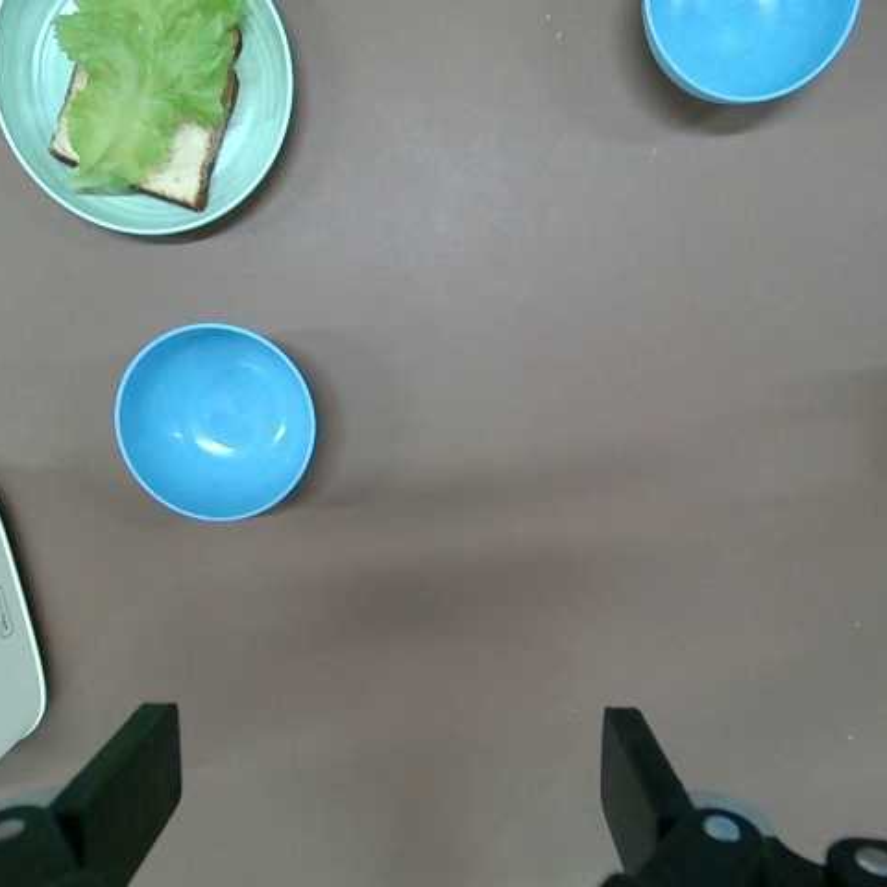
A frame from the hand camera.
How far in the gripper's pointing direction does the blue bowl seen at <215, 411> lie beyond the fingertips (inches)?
14.1 inches
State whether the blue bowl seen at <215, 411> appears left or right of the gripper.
Left
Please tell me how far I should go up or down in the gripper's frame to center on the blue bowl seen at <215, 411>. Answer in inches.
Up by 2.4 inches
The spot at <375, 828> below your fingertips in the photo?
Yes
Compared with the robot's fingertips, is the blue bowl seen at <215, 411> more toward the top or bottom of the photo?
Top
